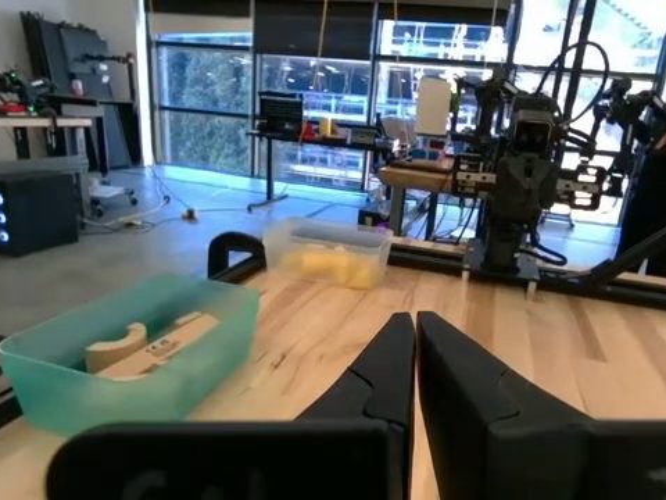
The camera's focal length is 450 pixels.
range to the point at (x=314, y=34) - 4.455 m
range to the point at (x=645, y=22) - 3.475 m
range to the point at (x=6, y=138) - 3.270 m
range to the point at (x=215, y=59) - 4.837 m
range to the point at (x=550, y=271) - 0.724 m
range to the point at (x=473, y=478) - 0.061 m
